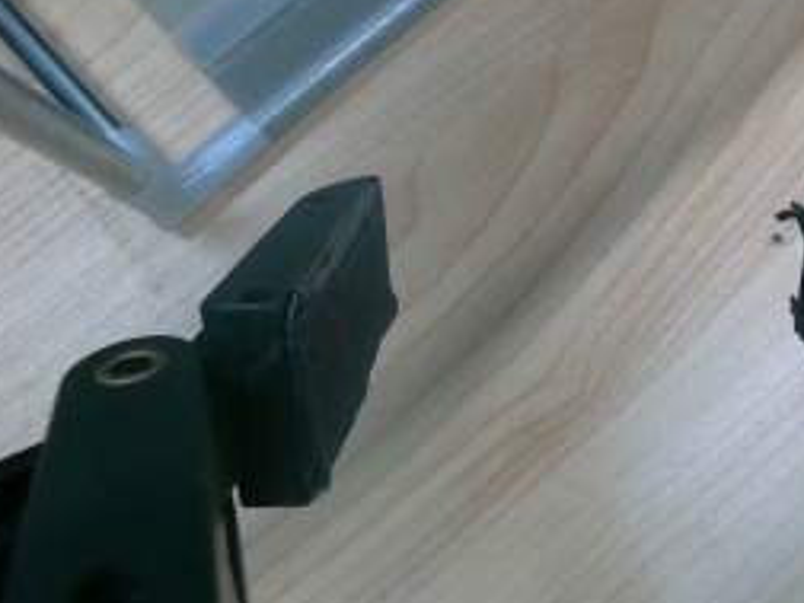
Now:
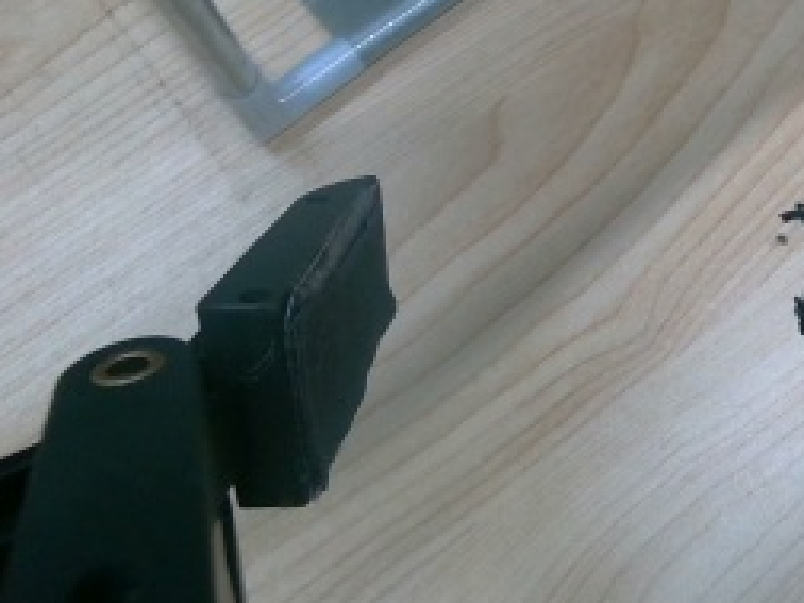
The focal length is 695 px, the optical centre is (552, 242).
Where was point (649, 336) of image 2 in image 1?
[583, 400]
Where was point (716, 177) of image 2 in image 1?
[646, 225]
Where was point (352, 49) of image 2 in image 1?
[255, 125]
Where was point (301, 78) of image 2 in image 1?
[204, 160]
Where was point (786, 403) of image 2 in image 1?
[730, 458]
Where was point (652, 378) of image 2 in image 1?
[589, 443]
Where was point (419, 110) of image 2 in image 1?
[332, 180]
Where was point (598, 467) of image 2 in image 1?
[537, 541]
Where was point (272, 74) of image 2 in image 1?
[177, 156]
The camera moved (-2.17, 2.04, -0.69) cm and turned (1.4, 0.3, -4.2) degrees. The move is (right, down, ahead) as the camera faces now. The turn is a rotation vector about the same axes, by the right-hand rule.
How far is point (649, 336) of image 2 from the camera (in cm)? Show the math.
In image 1: (583, 400)
Lens distortion: small
With the camera's turn undone = (583, 400) rotated by (-1.4, -0.3, 4.2) degrees = (567, 420)
Shift in y = 420 - 336 = 84 px
Pixels from centre = 420 - 242 = 178 px
Depth = (focal length · move down - pixels from centre · move ahead) / shift = (695 · 2.04 - 178 · (-0.69)) / 84 = (1417.8 - (-122.82)) / 84 = 1540.62 / 84 = 18.3 cm
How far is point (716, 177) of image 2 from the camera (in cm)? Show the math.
In image 1: (646, 225)
Lens distortion: small
With the camera's turn undone = (646, 225) rotated by (-1.4, -0.3, 4.2) degrees = (643, 249)
Shift in x = 643 - 716 = -73 px
Pixels from centre = 643 - 552 = 91 px
Depth = (focal length · move right - pixels from centre · move ahead) / shift = (695 · (-2.17) - 91 · (-0.69)) / (-73) = (-1508.15 - (-62.79)) / (-73) = -1445.36 / (-73) = 19.8 cm
